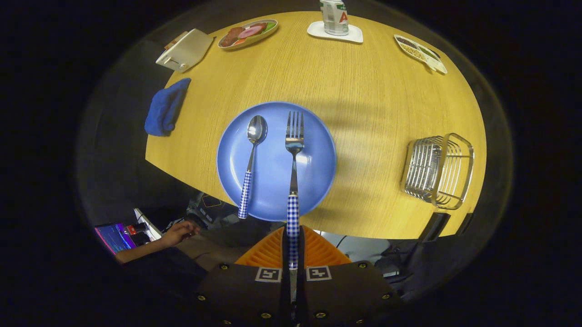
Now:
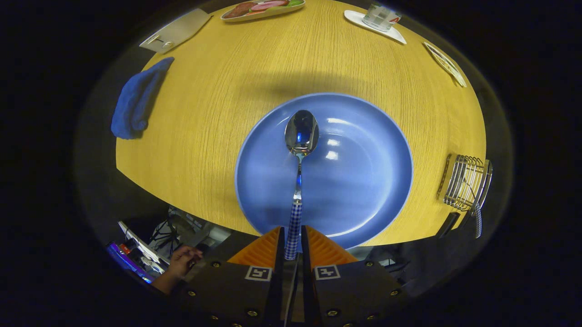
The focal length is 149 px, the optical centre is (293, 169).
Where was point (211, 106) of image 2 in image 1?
[212, 118]
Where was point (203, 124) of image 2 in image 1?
[208, 128]
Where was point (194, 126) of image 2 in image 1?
[203, 130]
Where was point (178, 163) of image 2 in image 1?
[191, 153]
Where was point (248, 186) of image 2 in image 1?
[223, 163]
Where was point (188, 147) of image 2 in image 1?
[198, 143]
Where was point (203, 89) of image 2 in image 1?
[208, 106]
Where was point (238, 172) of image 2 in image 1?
[216, 153]
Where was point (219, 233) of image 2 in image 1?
hidden
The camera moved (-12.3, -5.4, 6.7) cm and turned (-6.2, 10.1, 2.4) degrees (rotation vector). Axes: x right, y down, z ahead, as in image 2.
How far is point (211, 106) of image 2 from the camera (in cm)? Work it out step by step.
In image 1: (212, 118)
Lens distortion: too large to triangulate
Depth ≈ 16.6 cm
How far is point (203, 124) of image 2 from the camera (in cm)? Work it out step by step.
In image 1: (208, 128)
Lens distortion: too large to triangulate
Depth ≈ 17.2 cm
